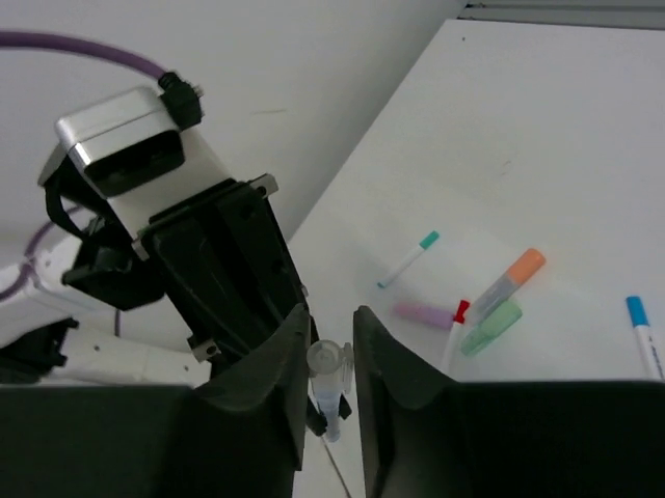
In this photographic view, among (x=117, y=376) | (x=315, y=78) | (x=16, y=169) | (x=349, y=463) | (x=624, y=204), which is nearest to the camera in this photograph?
(x=624, y=204)

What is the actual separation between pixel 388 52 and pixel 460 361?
2.232ft

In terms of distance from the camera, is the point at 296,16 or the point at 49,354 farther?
the point at 296,16

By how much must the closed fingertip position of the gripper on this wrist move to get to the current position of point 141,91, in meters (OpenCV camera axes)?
(-0.079, -0.089, 0.019)

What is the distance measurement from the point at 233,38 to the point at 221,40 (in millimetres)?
22

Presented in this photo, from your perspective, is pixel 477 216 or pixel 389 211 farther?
pixel 389 211

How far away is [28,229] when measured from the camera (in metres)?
0.712

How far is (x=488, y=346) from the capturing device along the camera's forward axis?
48.7cm

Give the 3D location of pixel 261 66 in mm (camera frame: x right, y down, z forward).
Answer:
(-152, -361, 783)

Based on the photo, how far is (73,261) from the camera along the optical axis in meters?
0.318

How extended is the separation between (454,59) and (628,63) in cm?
30.7

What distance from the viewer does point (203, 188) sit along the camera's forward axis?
21.2 cm

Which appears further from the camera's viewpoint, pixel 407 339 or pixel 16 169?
pixel 16 169

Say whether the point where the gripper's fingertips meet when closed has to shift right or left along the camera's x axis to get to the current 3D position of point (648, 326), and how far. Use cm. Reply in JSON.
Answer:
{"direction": "right", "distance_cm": 29.5}

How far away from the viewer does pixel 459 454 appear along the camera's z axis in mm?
36

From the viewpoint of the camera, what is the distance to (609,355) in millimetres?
396

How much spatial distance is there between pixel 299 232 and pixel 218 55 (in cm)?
37.1

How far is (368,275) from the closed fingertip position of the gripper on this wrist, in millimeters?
533

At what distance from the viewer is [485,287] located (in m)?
0.519

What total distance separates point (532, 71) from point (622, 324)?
39.8 centimetres

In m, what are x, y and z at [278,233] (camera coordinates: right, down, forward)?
(-0.032, -0.011, 0.216)

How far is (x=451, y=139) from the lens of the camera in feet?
2.187

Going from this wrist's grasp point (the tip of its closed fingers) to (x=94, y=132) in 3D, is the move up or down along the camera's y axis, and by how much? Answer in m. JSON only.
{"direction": "up", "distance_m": 0.070}

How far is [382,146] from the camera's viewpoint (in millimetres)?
790

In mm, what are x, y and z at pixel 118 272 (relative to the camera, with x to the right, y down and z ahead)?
(-160, 13, 293)

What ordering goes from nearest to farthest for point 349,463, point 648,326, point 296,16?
point 648,326 < point 349,463 < point 296,16

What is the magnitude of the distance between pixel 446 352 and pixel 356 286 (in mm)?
212
